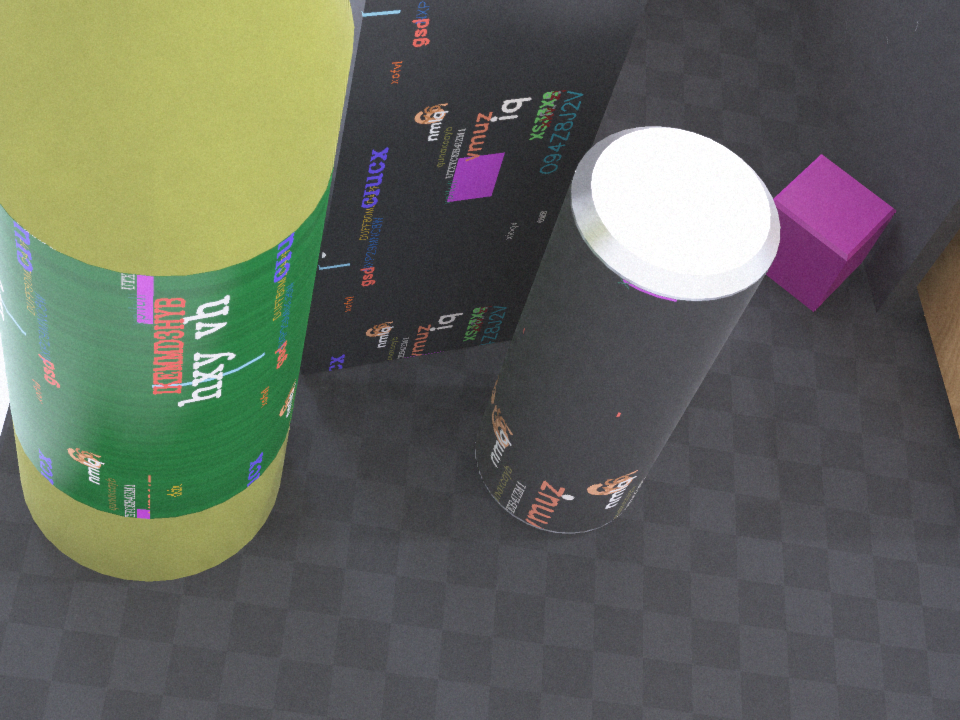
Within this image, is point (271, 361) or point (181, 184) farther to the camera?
point (271, 361)

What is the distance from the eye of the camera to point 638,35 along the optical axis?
58.9 cm

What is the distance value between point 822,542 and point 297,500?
0.166 m

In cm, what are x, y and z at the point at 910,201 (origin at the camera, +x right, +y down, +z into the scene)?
(14.6, -5.4, 51.3)

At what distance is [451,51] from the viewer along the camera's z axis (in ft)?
1.203

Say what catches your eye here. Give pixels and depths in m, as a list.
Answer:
- cube (824, 231): 0.507 m

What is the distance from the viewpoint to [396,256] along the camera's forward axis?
0.435m

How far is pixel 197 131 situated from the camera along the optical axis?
0.905 ft

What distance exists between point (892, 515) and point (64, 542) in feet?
0.849

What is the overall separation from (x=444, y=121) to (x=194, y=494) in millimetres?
116

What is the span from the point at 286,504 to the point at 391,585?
1.58 inches

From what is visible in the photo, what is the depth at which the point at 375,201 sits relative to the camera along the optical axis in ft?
1.344

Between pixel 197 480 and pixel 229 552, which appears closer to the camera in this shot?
pixel 197 480

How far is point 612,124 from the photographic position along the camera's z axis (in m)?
0.560

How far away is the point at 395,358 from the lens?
0.485m

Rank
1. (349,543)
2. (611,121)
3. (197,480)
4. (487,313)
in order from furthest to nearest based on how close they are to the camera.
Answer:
(611,121) → (487,313) → (349,543) → (197,480)

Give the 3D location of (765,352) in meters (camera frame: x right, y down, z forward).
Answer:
(0.097, -0.003, 0.517)

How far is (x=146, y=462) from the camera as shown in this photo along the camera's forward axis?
0.372 m
